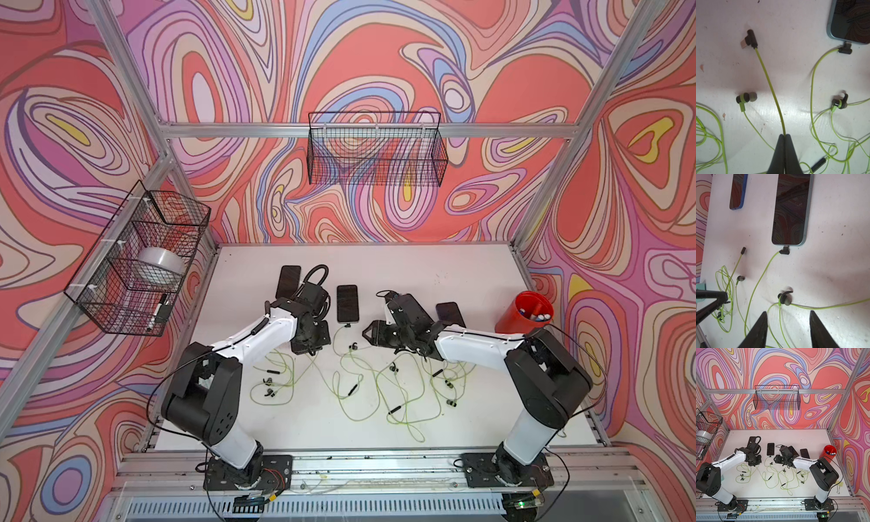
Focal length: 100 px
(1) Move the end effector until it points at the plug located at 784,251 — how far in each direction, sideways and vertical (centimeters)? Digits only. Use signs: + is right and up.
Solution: -1.0, +2.3
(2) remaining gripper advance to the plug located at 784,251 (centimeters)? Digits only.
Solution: 10.2
